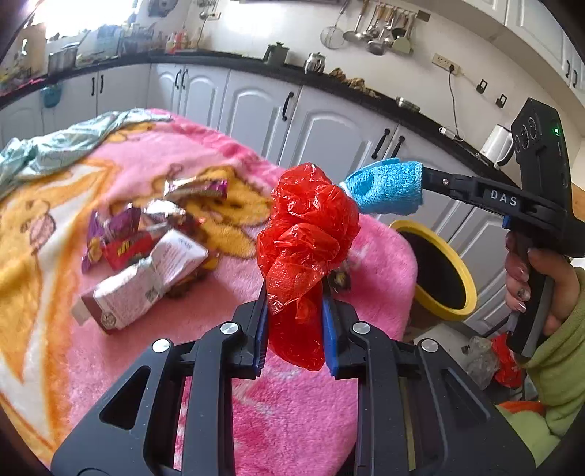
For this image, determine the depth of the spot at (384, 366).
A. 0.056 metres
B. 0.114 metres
A
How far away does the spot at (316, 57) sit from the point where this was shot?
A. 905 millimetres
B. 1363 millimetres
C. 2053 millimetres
A
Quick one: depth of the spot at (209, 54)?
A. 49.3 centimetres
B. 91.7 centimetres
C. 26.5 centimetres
B
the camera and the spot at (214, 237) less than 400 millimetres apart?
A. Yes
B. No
A
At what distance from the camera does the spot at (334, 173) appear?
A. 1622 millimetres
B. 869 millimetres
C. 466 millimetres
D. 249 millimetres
B
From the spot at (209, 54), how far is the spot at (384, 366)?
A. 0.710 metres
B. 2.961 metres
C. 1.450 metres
C
